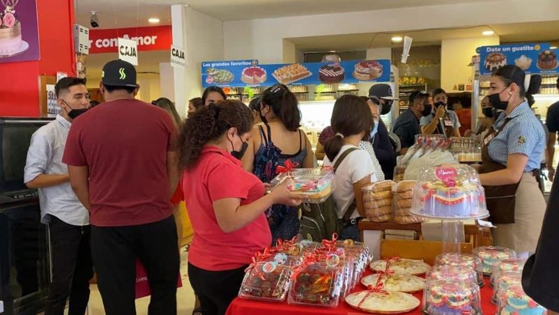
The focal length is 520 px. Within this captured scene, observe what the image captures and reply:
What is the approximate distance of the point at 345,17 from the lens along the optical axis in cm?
952

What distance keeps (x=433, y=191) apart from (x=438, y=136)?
202 cm

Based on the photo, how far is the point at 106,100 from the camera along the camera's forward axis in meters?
2.90

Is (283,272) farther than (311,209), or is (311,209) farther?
(311,209)

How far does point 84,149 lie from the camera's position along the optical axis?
9.17 feet

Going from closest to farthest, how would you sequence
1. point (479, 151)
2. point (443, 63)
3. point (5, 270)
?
point (5, 270)
point (479, 151)
point (443, 63)

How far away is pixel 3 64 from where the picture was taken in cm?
438

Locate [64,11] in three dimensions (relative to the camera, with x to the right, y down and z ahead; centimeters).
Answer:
(-191, -130, 463)

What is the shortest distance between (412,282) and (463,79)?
9796 mm

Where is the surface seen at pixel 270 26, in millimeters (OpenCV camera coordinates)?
(-166, -2537, 9974)

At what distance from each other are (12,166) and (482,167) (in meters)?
3.08

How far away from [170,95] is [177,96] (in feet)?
8.80

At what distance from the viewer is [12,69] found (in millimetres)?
4349

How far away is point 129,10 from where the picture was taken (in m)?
8.92

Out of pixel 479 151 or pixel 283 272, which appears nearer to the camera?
pixel 283 272

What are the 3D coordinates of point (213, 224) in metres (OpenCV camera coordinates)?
(-0.28, 0.28, 2.18)

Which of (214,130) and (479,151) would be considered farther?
(479,151)

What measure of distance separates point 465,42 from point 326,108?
4.34 meters

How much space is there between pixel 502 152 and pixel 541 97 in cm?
518

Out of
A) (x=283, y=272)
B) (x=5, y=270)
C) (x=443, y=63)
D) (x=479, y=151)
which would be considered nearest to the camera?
(x=283, y=272)

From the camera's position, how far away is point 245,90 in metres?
9.08

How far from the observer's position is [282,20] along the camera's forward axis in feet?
32.4

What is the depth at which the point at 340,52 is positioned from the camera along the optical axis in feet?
41.9
